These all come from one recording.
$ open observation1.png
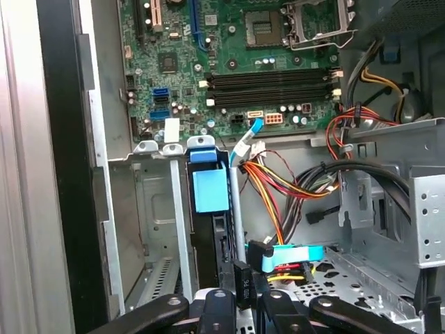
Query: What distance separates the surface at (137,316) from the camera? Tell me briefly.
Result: Maybe 91 millimetres.
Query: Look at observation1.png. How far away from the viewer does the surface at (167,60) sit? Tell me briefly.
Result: 305 millimetres from the camera.
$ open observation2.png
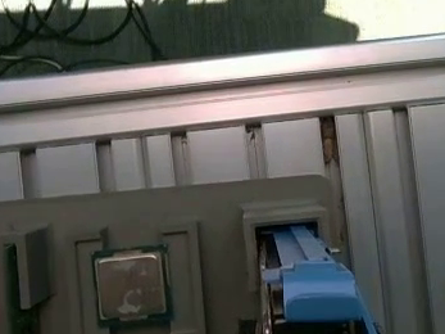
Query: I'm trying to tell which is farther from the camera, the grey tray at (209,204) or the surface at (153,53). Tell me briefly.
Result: The surface at (153,53), by depth.
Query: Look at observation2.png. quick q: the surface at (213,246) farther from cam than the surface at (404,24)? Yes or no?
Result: No
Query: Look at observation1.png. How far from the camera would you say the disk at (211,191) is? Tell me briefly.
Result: Approximately 174 millimetres.
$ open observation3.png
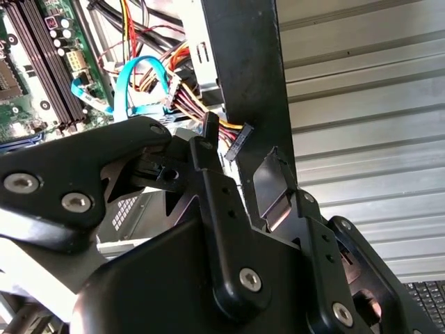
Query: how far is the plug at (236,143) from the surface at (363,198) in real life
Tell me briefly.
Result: About 308 millimetres, straight-line.
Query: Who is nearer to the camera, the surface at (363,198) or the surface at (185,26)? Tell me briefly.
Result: The nearer one is the surface at (185,26).
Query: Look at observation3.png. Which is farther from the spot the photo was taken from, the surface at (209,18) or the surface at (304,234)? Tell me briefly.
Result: It would be the surface at (209,18).
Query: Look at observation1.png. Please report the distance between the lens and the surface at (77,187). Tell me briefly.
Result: Maybe 153 millimetres.
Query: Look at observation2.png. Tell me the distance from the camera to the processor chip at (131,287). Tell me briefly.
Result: 256 millimetres.
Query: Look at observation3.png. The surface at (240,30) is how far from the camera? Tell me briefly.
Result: The camera is 139 millimetres from the surface at (240,30).
